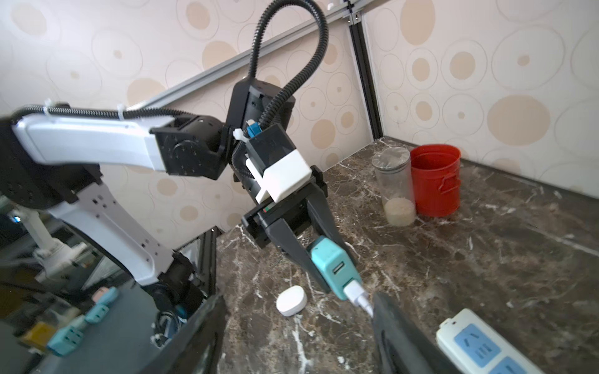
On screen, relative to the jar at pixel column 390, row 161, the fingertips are lower.
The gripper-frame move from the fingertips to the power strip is 21.3 cm to the right, 18.9 cm down and 8.2 cm forward.
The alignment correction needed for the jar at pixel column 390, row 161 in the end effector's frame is 16.9 cm to the right and 5.0 cm down.
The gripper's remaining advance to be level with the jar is 31.2 cm.
